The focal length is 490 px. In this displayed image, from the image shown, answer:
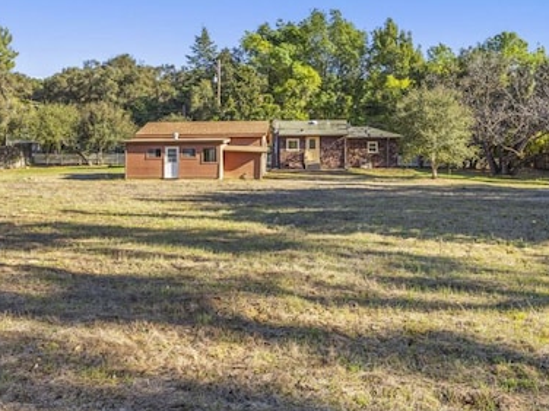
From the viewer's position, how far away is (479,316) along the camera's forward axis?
4921 mm

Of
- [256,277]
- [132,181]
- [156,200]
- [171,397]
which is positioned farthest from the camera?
[132,181]

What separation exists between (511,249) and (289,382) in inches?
236

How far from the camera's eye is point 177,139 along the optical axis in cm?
2806

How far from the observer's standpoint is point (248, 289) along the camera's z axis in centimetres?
574

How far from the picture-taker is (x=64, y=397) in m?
3.16

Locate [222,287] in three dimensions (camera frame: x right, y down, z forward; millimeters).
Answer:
(-609, 948, 5784)

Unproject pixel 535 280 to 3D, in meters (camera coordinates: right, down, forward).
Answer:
(3.21, 0.92, 6.33)

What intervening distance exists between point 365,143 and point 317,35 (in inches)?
687

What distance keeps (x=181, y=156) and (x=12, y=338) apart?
24.4 m

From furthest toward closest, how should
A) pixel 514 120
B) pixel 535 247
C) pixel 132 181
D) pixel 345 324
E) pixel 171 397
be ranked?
pixel 514 120, pixel 132 181, pixel 535 247, pixel 345 324, pixel 171 397

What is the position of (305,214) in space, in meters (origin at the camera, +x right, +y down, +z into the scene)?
(0.76, 0.22, 12.37)

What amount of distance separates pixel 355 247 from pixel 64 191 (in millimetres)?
13794

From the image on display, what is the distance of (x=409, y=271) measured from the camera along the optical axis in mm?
6691

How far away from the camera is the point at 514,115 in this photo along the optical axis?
102 ft

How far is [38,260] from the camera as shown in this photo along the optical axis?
706cm

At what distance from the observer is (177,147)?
27.9 m

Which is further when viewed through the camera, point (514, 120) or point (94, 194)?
point (514, 120)

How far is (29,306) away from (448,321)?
4.10 m

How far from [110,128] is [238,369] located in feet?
137

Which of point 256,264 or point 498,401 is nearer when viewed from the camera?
point 498,401

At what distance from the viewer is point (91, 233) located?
30.4ft
